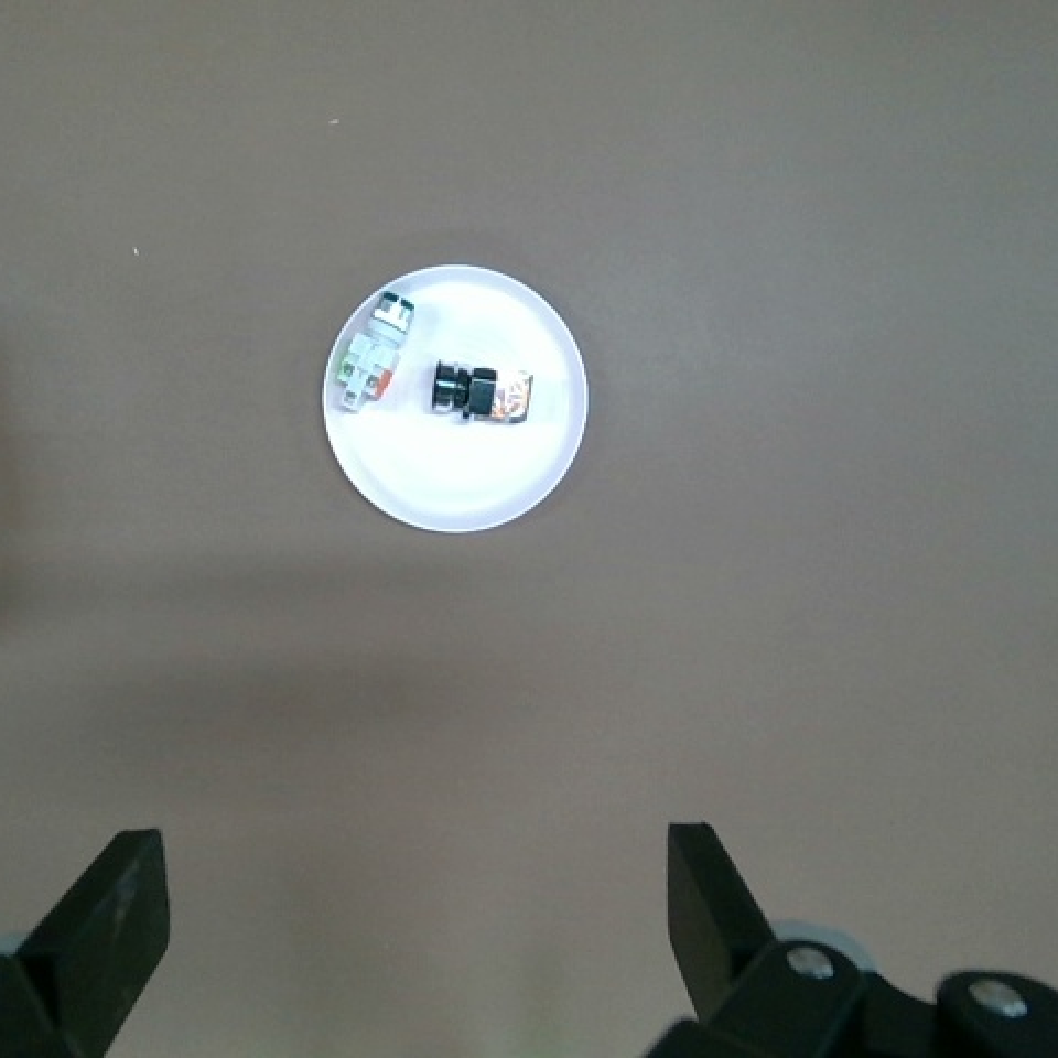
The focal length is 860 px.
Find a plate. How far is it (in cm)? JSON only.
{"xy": [439, 472], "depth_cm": 61.3}
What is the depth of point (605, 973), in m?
0.657
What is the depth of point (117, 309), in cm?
60.6
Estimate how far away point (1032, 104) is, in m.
0.581
